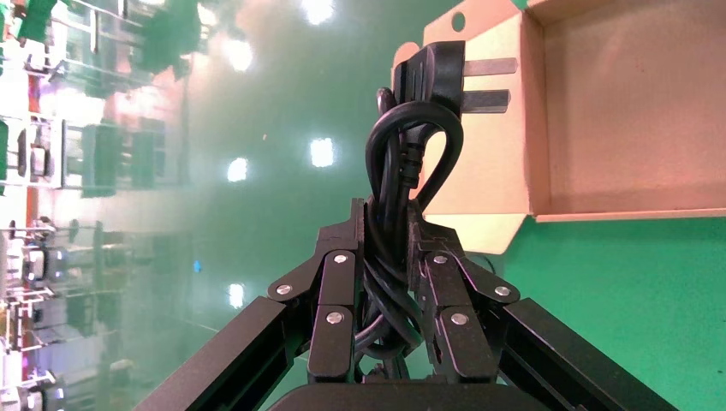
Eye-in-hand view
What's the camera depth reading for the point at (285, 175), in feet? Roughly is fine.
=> 5 feet.
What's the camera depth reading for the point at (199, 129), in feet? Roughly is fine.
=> 6 feet.
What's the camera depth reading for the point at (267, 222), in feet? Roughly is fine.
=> 5 feet.
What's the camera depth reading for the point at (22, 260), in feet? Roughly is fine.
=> 11 feet.
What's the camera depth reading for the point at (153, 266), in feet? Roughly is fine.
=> 7 feet.
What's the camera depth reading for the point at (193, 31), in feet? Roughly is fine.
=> 7 feet.
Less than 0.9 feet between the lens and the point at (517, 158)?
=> No.
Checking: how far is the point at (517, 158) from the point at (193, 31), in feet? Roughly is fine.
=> 7 feet.
